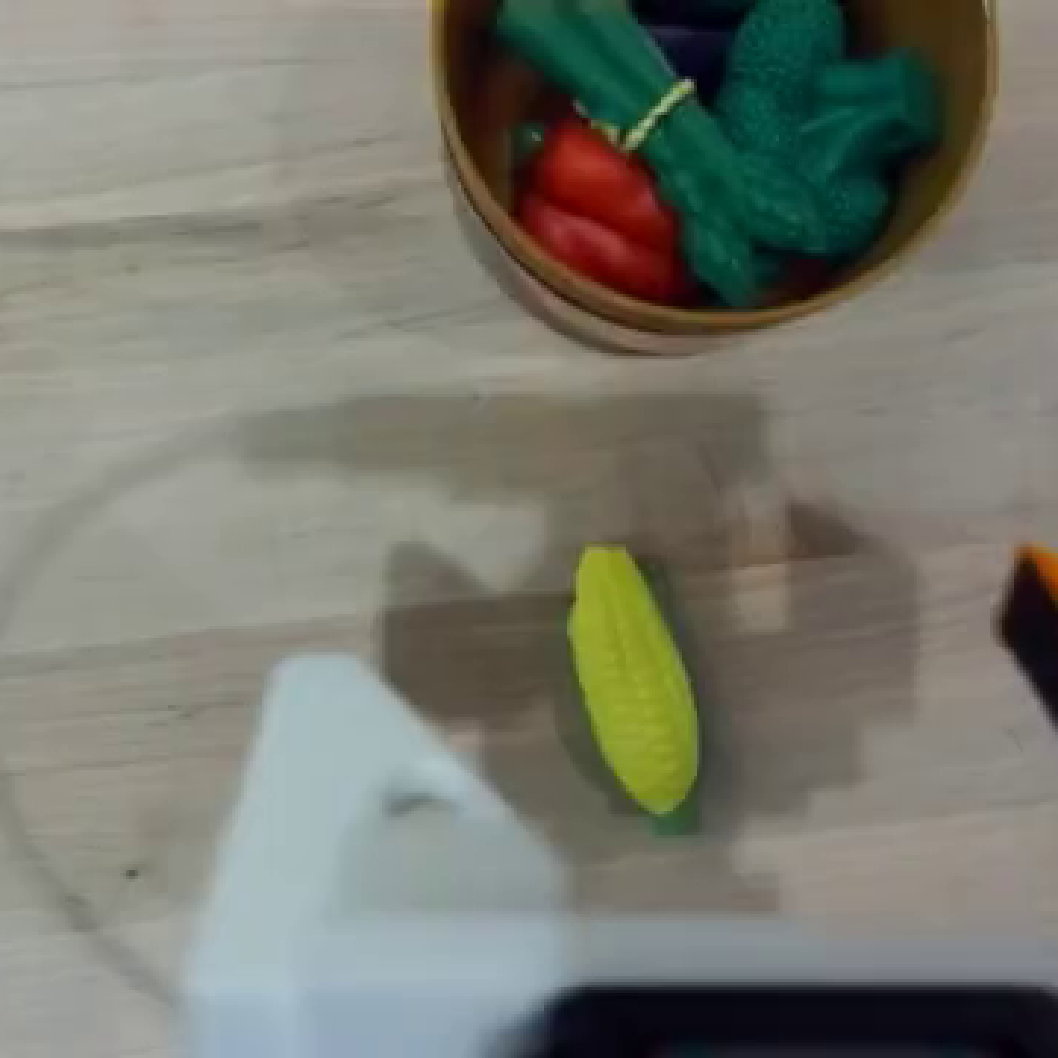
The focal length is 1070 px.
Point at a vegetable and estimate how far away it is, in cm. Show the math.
Pixel: (633, 674)
Opposite edges: (600, 544), (671, 829)
Span in pixels = sqrt((671 - 600)^2 + (829 - 544)^2) = 294 px
True span ≈ 9.3 cm
Depth = focal length * true span / span in pixels = 1070 * 9.3 / 294 = 33.8 cm
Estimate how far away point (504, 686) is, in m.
0.356
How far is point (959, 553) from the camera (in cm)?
36.2
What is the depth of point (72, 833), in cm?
35.0
